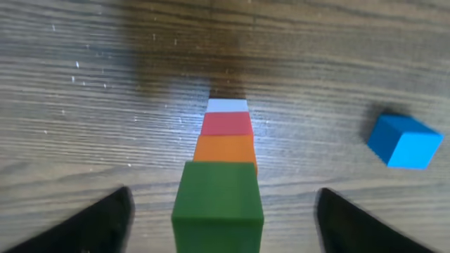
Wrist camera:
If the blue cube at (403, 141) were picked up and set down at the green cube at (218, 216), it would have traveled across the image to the left.
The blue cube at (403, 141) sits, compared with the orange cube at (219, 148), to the right in the photo.
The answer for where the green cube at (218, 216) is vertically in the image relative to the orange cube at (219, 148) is down.
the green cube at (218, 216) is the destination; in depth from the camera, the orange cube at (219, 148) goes closer
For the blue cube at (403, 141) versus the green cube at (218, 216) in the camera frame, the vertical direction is up.
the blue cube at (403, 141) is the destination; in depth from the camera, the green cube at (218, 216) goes farther
